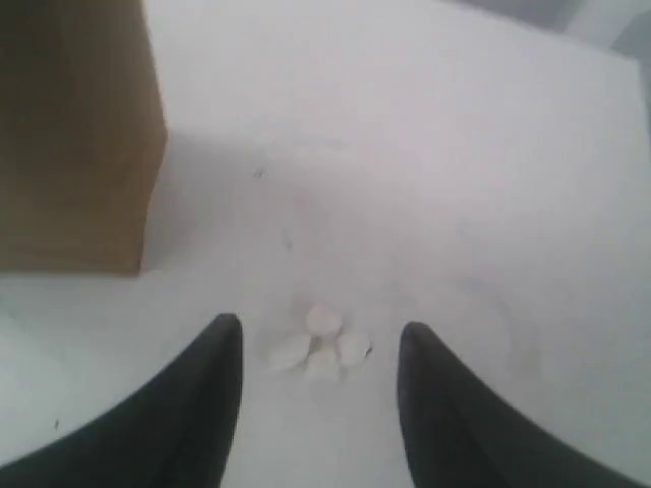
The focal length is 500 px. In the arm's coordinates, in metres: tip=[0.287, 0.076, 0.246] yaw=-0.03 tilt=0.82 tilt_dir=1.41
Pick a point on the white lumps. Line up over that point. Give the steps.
White lumps: pixel (323, 319)
Where the gripper would land: (262, 425)
Offset right in the image ≈ 0.041 m
Offset up in the image ≈ 0.073 m
Image right, in the arm's axes = (cos(yaw), sin(yaw)) = (cos(-0.03), sin(-0.03)) = (1.000, -0.030)
Image up, in the arm's axes = (-sin(yaw), cos(yaw)) = (0.030, 1.000)
Move = offset right × image right + offset up × image up = 0.041 × (1.000, -0.030) + 0.073 × (0.030, 1.000) = (0.043, 0.072) m
New position = tip + move = (0.287, 0.076) + (0.043, 0.072) = (0.330, 0.148) m
Distance to move = √(0.043² + 0.072²) = 0.084 m
Already lined up (within 0.02 m)? 0.084 ≥ 0.02, so no
